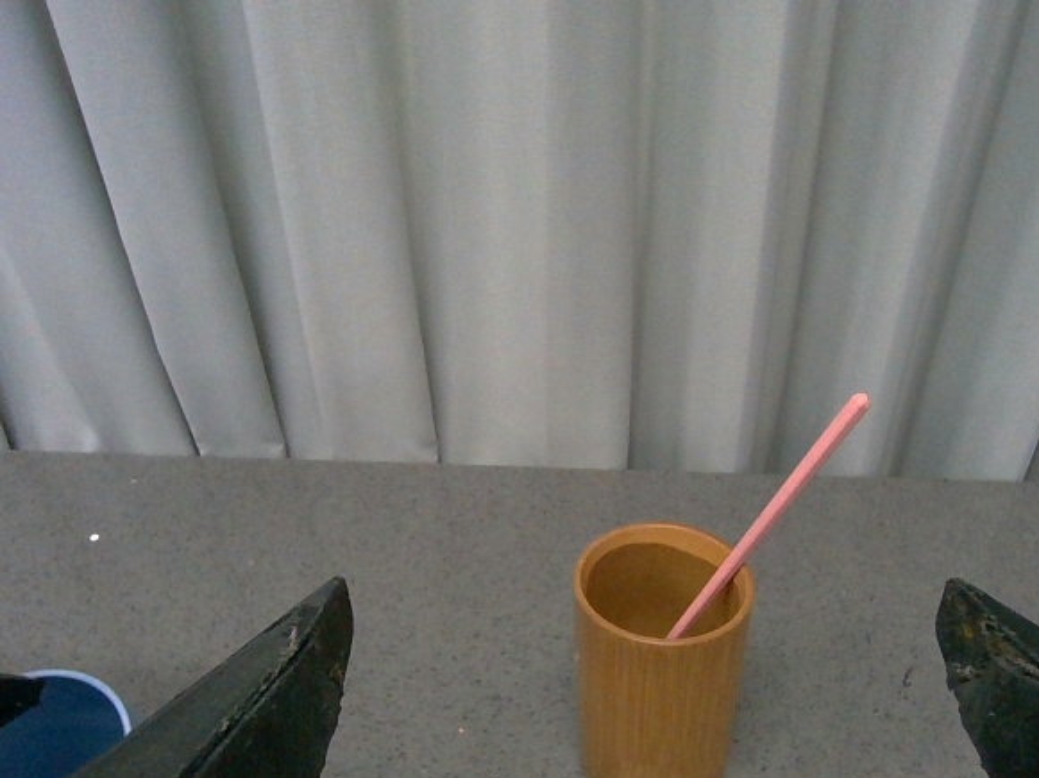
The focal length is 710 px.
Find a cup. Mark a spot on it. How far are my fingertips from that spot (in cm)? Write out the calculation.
Where the fingertips would meet: pixel (628, 597), depth ≈ 10.0 cm
Cup: pixel (657, 698), depth ≈ 31.0 cm
Forward = object depth - fingertip depth = 31.0 - 10.0 = 21.0 cm
Right of the fingertips ≈ 2.9 cm
Down from the fingertips ≈ 9.1 cm
Distance = √(forward² + right² + down²) = √(21.0² + 2.9² + 9.1²) = 23.1 cm
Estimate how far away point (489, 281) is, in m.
0.57
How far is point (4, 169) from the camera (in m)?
0.52
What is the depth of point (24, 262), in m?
0.56
